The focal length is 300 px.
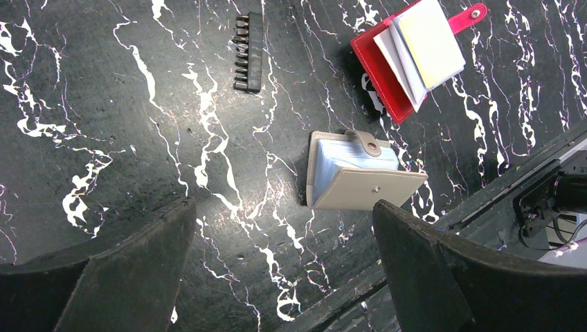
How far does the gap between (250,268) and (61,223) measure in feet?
0.562

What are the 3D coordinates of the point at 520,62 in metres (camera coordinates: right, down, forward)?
(0.355, -0.163, 0.452)

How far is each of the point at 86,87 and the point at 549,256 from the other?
0.686 m

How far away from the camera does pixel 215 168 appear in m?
0.290

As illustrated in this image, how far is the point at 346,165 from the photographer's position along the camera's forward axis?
0.960ft

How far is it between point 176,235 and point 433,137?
0.365 meters

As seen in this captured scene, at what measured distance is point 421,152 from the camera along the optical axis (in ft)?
1.263

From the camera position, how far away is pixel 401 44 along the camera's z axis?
1.109 ft

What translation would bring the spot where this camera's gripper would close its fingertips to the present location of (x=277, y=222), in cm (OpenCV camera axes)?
(-0.8, 3.8, 16.6)

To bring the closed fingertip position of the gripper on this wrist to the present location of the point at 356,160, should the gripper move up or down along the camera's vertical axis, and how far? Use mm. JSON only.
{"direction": "up", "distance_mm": 26}

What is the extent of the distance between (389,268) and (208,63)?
244 millimetres

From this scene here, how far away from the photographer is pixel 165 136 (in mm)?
272

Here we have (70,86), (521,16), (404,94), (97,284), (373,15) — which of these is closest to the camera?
(97,284)

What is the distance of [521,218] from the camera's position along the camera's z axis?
0.460 m

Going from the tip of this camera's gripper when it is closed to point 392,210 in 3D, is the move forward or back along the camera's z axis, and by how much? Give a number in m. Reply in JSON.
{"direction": "back", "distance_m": 0.025}

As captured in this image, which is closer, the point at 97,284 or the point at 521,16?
the point at 97,284

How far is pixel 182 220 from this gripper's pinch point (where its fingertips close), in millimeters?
48

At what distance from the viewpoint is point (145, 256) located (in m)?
0.097

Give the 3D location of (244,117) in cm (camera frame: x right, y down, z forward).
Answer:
(-4.4, -5.2, 29.9)

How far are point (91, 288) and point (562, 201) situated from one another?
623 mm

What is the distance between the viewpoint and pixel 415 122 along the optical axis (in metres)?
0.380

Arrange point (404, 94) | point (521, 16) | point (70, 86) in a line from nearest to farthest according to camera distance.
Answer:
point (70, 86), point (404, 94), point (521, 16)

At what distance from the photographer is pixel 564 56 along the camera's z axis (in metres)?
0.493

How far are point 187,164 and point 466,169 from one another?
372 millimetres

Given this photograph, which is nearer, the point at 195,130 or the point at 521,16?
the point at 195,130

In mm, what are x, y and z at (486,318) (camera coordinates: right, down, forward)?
(44, 33, 66)

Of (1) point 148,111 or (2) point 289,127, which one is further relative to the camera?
(2) point 289,127
